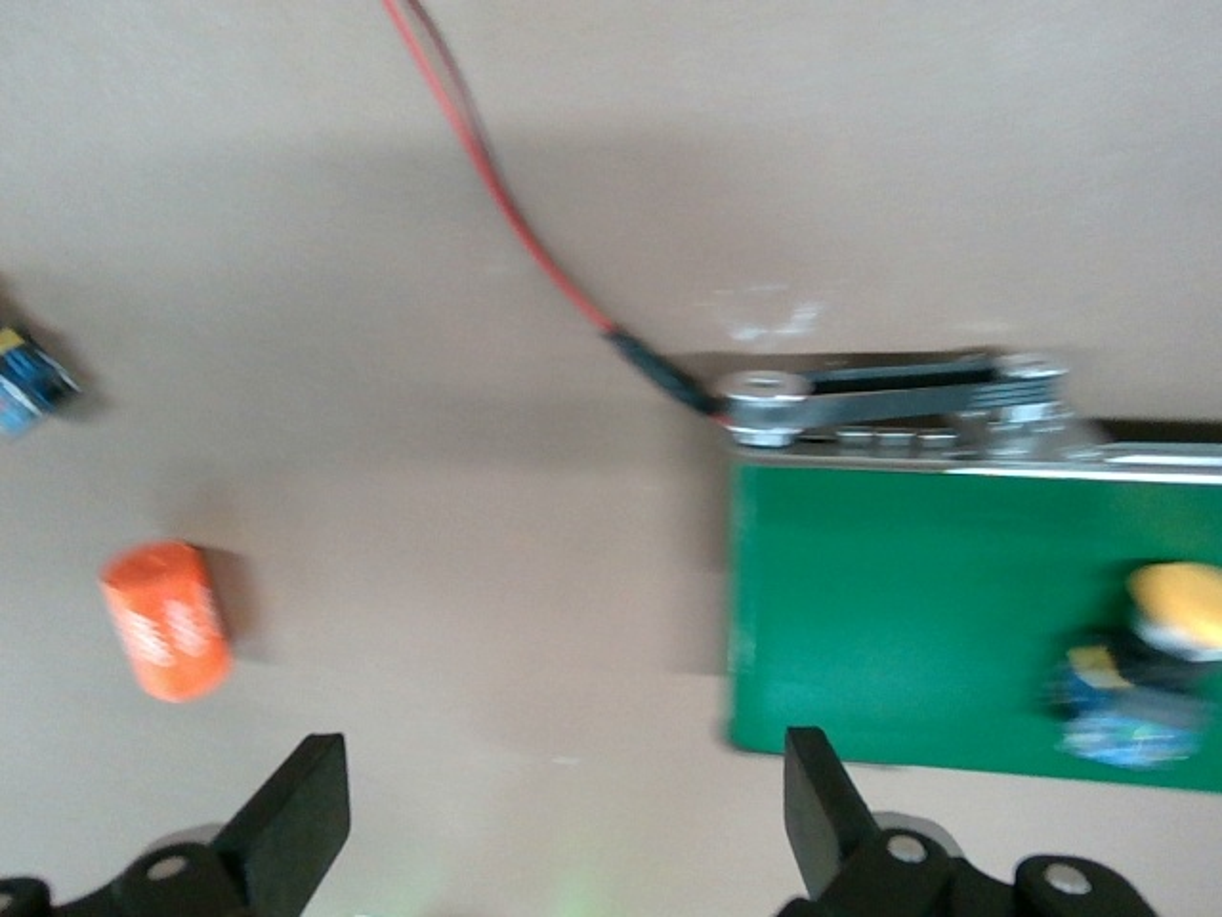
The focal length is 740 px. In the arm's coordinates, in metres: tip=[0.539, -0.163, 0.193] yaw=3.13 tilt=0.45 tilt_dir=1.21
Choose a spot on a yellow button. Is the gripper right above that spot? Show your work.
Yellow button: pixel (1177, 597)
Spot straight below the gripper: (661, 392)
Offset right in the image ~ 0.193 m
Offset up in the image ~ -0.039 m
Image right, in the arm's axes = (cos(yaw), sin(yaw)) = (cos(3.13), sin(3.13)) = (-1.000, 0.012)
Image up, in the arm's axes = (-sin(yaw), cos(yaw)) = (-0.012, -1.000)
Move = offset right * image right + offset up * image up = 0.193 * (-1.000, 0.012) + (-0.039) * (-0.012, -1.000) = (-0.193, 0.041) m
Goal = tip + move = (0.539, -0.163) + (-0.193, 0.041) = (0.346, -0.122) m
Length of the move = sqrt((-0.193)**2 + 0.041**2) = 0.197 m
Lined up (within 0.02 m)? 0.197 >= 0.02, so no
